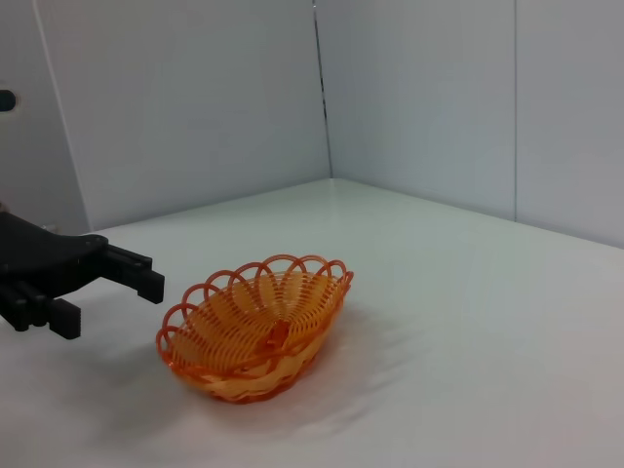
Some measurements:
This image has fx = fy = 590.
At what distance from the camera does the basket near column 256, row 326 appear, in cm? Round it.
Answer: Approximately 46 cm.
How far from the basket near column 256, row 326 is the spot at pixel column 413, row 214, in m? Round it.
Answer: Approximately 0.37 m.
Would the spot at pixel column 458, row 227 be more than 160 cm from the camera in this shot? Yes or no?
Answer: No.
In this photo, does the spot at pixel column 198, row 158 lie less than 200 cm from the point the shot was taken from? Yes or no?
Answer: Yes.
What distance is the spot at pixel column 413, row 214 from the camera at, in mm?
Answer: Approximately 764 mm.
